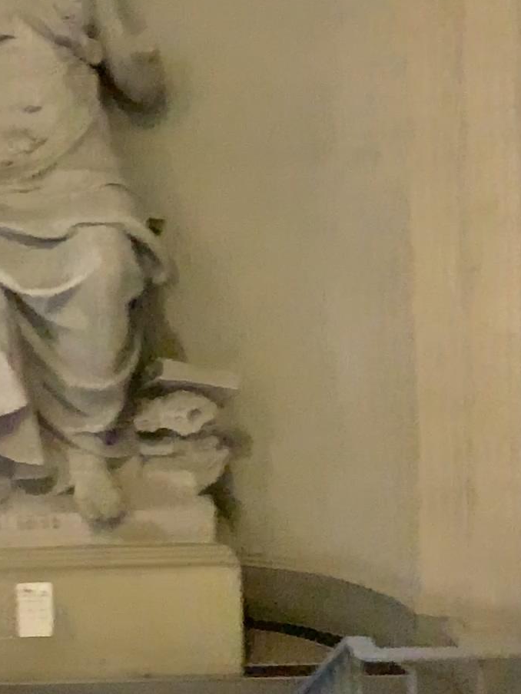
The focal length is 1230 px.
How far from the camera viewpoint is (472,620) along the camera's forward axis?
5.05 m

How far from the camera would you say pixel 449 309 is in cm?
491

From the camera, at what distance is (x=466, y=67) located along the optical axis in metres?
4.78

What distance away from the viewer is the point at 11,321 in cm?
470

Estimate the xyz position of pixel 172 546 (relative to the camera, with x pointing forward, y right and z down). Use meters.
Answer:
(4.94, -0.35, 0.78)

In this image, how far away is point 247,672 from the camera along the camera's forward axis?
5123mm

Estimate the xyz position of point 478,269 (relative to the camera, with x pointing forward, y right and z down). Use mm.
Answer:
(4843, 841, -305)

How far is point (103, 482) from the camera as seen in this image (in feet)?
16.4

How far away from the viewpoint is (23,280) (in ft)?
15.3

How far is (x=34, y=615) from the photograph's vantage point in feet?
16.1

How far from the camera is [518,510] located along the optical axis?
484cm
